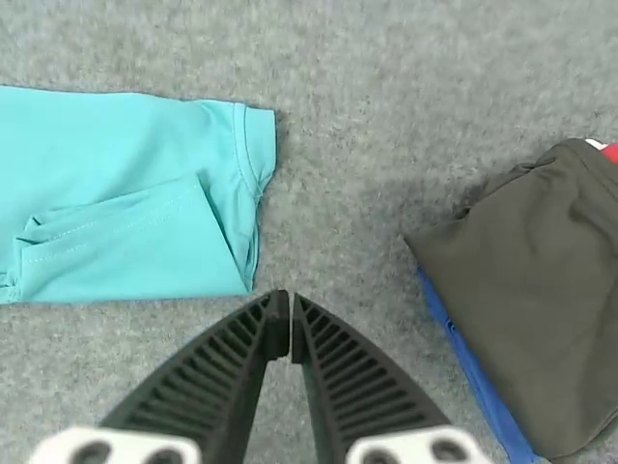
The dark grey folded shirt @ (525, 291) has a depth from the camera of 260 millimetres.
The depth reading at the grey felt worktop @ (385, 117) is 333 millimetres.
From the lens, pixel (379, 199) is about 320 millimetres away.
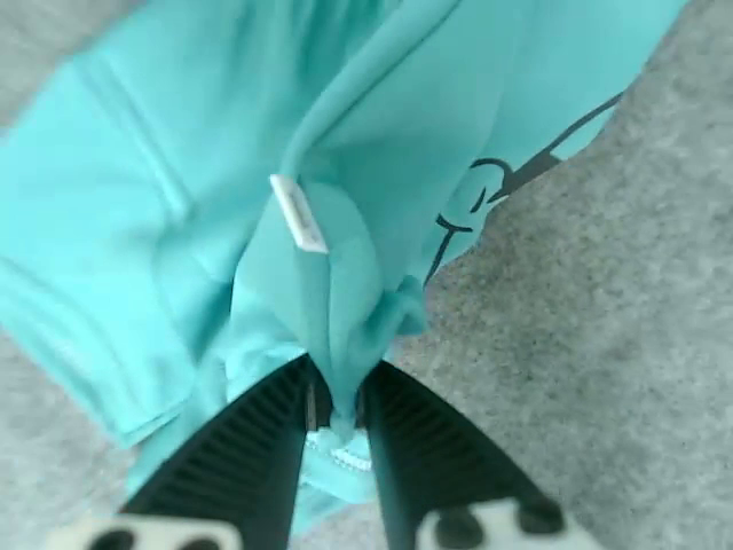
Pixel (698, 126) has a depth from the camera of 179 millimetres.
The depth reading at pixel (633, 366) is 213 millimetres.
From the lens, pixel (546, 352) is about 212 millimetres away.
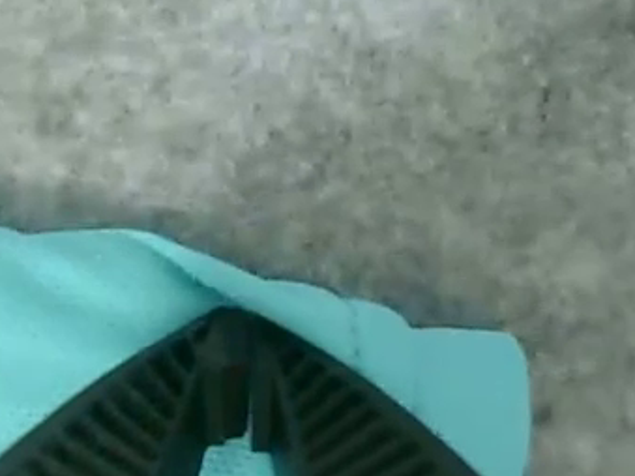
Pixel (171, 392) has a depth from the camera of 110 millimetres.
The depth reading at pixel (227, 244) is 124 millimetres.
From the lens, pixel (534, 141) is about 124 millimetres away.
